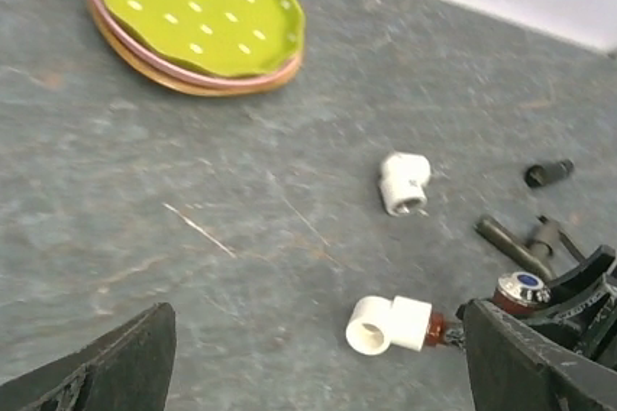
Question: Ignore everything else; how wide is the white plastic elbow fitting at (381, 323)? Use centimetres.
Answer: 3.5 cm

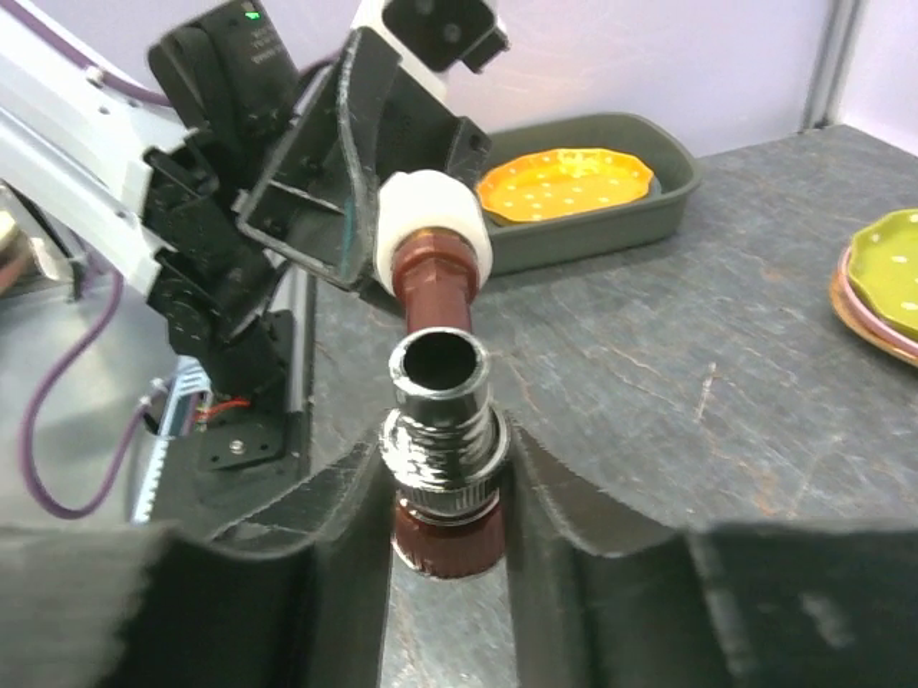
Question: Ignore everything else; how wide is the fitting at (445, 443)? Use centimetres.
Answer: 2.5 cm

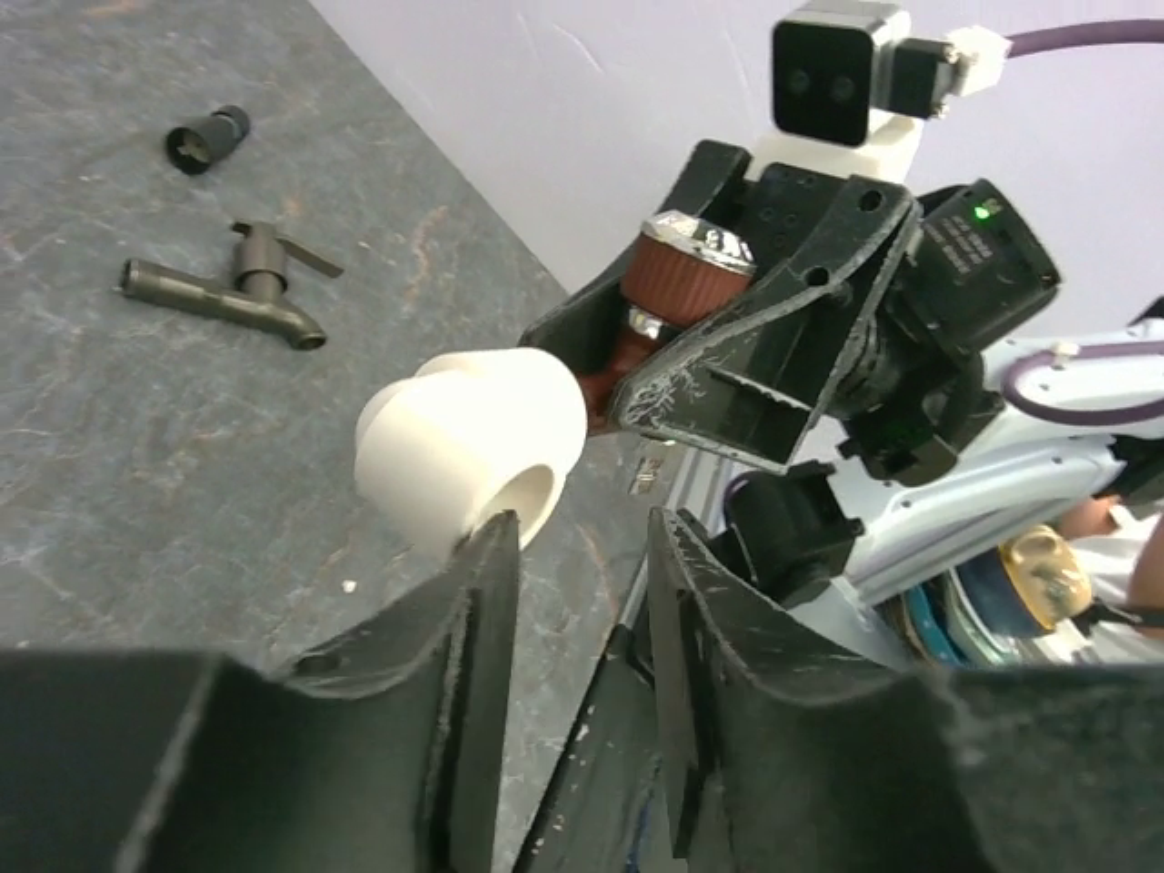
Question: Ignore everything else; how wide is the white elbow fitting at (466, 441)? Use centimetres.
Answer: 5.1 cm

